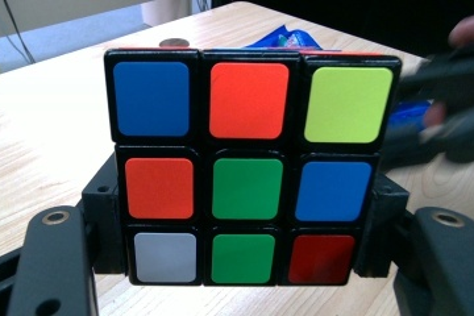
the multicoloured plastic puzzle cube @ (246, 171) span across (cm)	6.2
